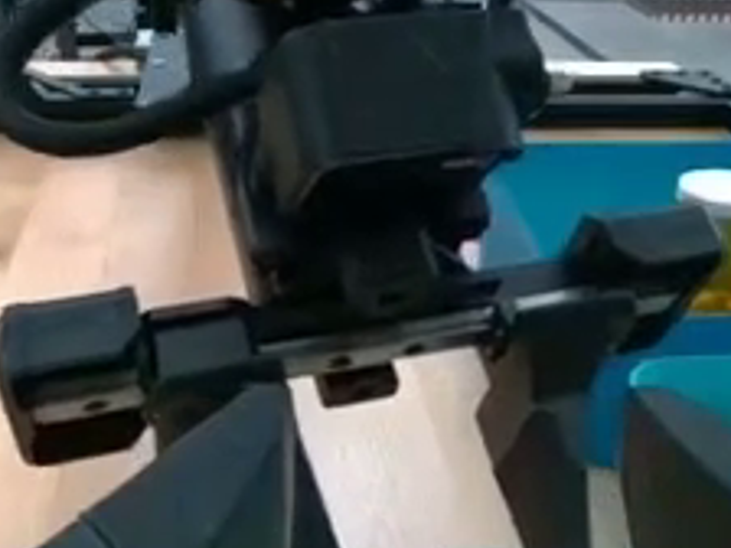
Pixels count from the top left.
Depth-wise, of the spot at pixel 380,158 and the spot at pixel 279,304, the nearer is the spot at pixel 380,158.
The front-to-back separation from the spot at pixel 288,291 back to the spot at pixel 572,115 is 19in.
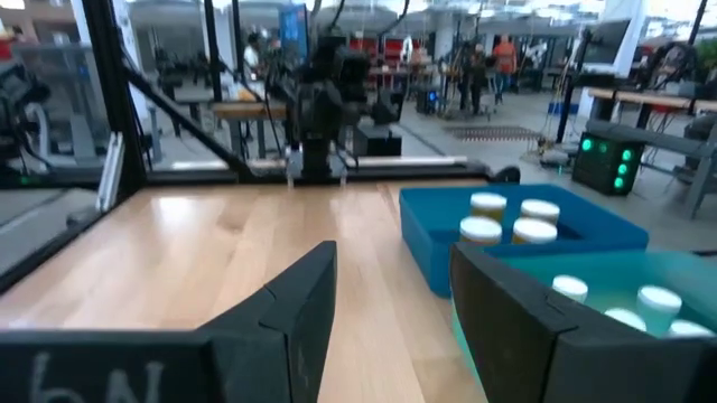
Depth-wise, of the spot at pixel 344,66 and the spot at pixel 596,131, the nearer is the spot at pixel 344,66.
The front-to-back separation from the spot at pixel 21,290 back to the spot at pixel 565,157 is 108in.
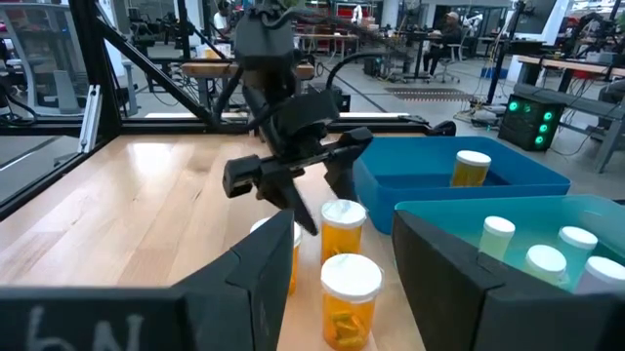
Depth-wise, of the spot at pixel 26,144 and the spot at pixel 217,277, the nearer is the spot at pixel 217,277.
